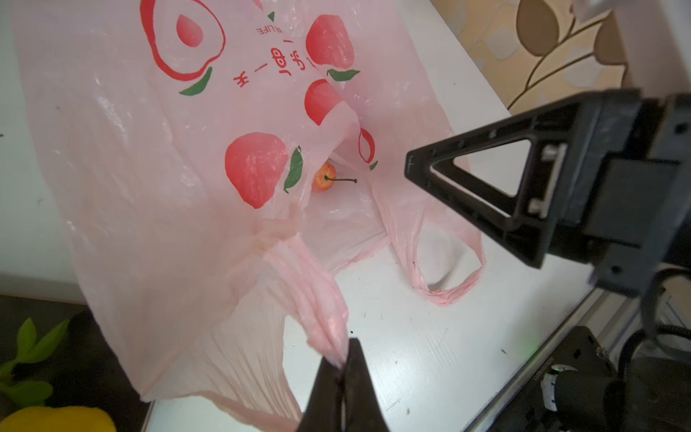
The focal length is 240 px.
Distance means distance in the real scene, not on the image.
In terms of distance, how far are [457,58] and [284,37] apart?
15.77 inches

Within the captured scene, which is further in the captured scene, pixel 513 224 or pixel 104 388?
pixel 104 388

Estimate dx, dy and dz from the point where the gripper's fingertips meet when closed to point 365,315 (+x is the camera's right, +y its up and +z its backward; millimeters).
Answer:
(23, -53, -177)

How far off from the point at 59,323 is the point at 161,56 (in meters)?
0.21

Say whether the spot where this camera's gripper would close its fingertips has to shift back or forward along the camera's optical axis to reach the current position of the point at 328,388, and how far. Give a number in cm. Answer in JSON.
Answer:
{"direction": "back", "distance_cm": 2.6}

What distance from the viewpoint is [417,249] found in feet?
1.03

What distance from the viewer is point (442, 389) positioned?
26.7cm

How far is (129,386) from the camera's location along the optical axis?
19.0cm

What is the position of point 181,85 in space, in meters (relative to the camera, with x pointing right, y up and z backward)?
(-0.122, 0.091, -0.179)

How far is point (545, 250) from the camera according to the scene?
10.2cm

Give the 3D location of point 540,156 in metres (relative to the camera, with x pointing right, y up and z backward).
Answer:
(0.082, 0.023, -0.102)

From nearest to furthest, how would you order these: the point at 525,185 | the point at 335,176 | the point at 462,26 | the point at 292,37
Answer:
the point at 525,185, the point at 292,37, the point at 335,176, the point at 462,26

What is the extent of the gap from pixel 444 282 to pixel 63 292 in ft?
1.27

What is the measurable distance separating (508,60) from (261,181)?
1.864 feet

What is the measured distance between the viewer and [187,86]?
0.18m

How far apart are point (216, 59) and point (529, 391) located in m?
0.45

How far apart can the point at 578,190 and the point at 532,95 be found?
20.36 inches

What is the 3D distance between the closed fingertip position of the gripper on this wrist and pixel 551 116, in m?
0.12

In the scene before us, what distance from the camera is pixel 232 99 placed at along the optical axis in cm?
18.5

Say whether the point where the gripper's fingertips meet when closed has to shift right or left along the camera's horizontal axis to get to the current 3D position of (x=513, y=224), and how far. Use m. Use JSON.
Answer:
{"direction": "right", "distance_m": 0.078}

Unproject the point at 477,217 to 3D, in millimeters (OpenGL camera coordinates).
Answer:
(68, -1, -125)

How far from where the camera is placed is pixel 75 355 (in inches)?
7.49

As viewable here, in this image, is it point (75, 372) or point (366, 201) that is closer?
point (75, 372)

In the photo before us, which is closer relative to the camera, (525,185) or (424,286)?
(525,185)

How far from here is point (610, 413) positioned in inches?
9.15

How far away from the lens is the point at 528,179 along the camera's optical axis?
4.15 inches

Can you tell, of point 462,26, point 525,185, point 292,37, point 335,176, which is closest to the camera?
point 525,185
